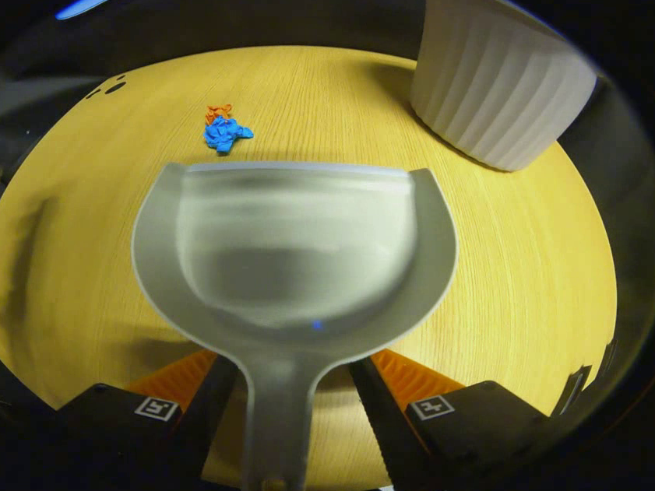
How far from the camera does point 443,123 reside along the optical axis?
0.218 meters

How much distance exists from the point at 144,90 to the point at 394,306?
1.549 feet

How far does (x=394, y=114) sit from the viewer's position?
0.249 metres

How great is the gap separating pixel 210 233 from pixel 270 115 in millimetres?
160

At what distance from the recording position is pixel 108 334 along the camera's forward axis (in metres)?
0.120

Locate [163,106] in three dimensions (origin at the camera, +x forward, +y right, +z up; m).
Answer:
(0.220, -0.202, 0.204)

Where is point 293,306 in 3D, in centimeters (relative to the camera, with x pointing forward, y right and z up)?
(15.1, -2.1, -4.3)

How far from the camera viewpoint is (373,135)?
22.6 cm

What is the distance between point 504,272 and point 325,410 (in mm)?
193

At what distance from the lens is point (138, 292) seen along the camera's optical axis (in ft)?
0.452

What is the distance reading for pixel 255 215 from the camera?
0.170m

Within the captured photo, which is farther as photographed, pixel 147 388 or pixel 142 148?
pixel 142 148

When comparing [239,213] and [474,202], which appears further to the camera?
[474,202]

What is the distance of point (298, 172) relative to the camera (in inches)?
6.68

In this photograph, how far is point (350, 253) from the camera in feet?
0.552

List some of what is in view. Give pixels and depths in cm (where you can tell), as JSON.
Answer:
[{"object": "dustpan", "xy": [292, 250], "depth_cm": 16.4}, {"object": "trash", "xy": [224, 129], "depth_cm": 18.2}, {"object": "bin", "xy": [494, 86]}]

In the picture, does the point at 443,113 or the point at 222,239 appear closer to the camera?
the point at 222,239

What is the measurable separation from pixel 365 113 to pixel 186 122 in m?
0.200
